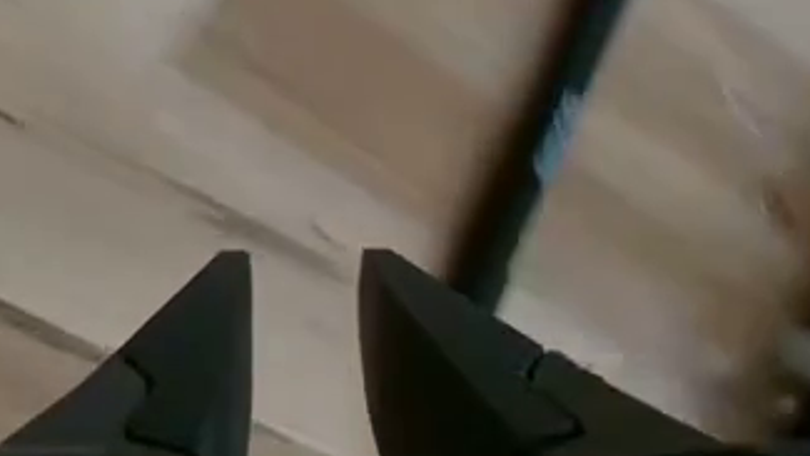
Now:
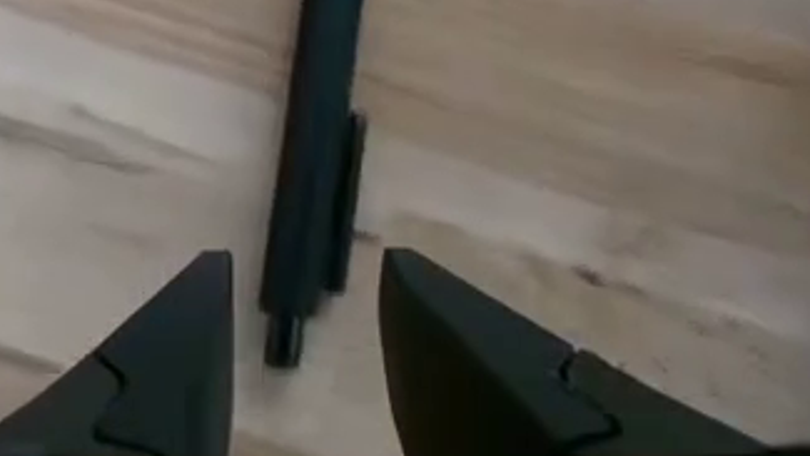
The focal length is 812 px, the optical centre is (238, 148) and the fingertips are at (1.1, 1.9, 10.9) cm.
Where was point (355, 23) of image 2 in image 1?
[529, 215]
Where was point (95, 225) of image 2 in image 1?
[310, 322]
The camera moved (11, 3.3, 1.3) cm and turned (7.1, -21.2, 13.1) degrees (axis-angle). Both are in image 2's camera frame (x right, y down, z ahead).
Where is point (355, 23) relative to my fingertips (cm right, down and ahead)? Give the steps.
Same point in image 1: (529, 215)
Lens distortion: small
Without the rotation = (529, 215) rotated by (-7.1, 21.2, -13.1) degrees = (972, 221)
Shift in x = 972 − 355 = 617 px
Pixels from centre = 972 − 238 = 734 px
Depth = (focal length × move right − pixels from centre × move ahead) ÷ shift = (812 × 11 − 734 × 1.3) ÷ 617 = (8932 − 954.2) ÷ 617 = 7977.8 ÷ 617 = 12.9 cm
Right of the camera = (x − centre x) × depth ÷ focal length = (355 − 238) × 12.9 ÷ 812 = 1.9 cm
Down from the camera = (y − centre y) × depth ÷ focal length = (23 − 148) × 12.9 ÷ 812 = -2.0 cm
From the fingertips = (right, down, depth) − fingertips = (1.9, -2.0, 12.9) − (1.1, 1.9, 10.9) = (0.8, -3.9, 2.0) cm
Would the fingertips close on that exact spot? no
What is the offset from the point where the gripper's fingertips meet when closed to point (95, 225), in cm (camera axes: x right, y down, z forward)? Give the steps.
Same point in image 1: (310, 322)
Lens distortion: small
Without the rotation = (310, 322) rotated by (-7.1, 21.2, -13.1) degrees = (705, 397)
Shift in x = 705 − 95 = 610 px
Pixels from centre = 705 − 238 = 467 px
Depth = (focal length × move right − pixels from centre × move ahead) ÷ shift = (812 × 11 − 467 × 1.3) ÷ 610 = (8932 − 607.1) ÷ 610 = 8324.9 ÷ 610 = 13.6 cm
Right of the camera = (x − centre x) × depth ÷ focal length = (95 − 238) × 13.6 ÷ 812 = -2.4 cm
Down from the camera = (y − centre y) × depth ÷ focal length = (225 − 148) × 13.6 ÷ 812 = 1.3 cm
From the fingertips = (right, down, depth) − fingertips = (-2.4, 1.3, 13.6) − (1.1, 1.9, 10.9) = (-3.5, -0.6, 2.7) cm
Would the fingertips close on that exact spot? no
